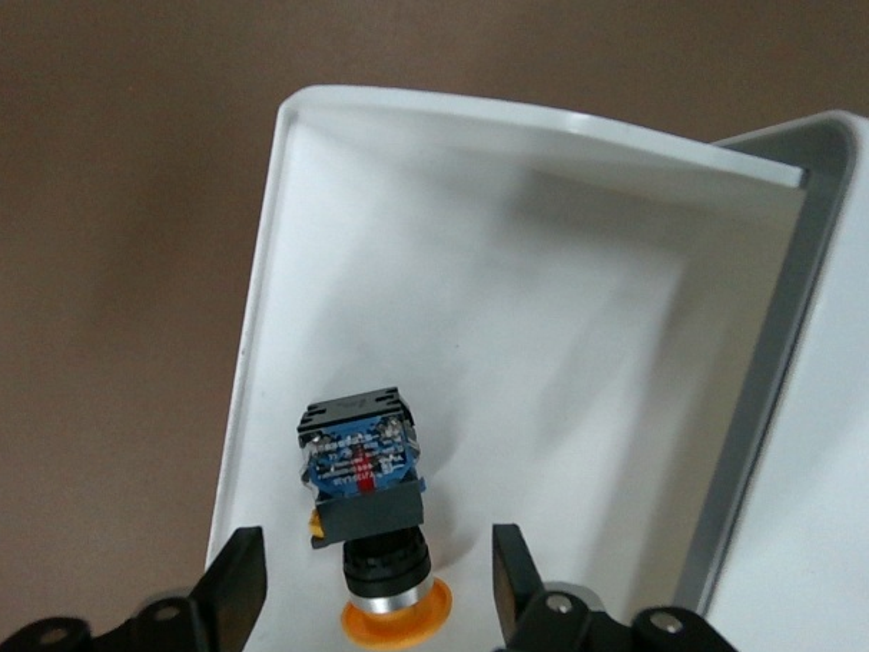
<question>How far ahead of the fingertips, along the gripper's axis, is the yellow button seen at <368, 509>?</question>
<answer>1.4 cm</answer>
